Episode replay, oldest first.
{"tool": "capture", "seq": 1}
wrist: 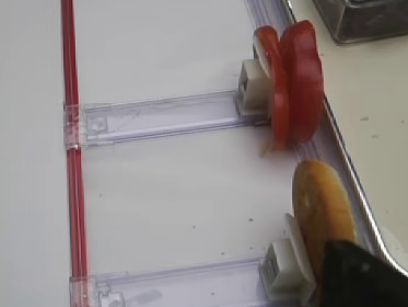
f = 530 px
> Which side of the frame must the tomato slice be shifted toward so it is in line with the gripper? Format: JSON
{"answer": "left"}
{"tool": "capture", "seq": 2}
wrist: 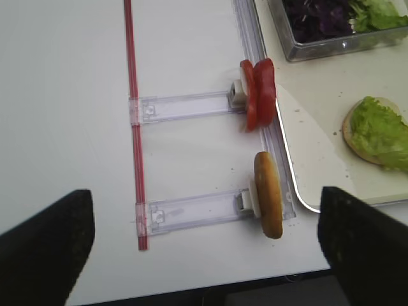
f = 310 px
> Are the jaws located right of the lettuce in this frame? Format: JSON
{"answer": false}
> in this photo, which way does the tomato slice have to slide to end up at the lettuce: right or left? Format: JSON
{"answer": "right"}
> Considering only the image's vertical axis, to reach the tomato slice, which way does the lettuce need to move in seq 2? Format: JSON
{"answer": "up"}
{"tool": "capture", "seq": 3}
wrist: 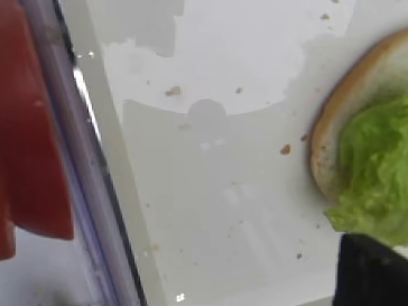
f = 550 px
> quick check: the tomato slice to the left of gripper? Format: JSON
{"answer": true}
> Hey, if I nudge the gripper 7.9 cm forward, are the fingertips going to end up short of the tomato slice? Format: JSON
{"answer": false}
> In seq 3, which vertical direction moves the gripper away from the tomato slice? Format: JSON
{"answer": "down"}
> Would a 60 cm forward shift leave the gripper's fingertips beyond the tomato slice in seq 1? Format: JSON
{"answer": true}
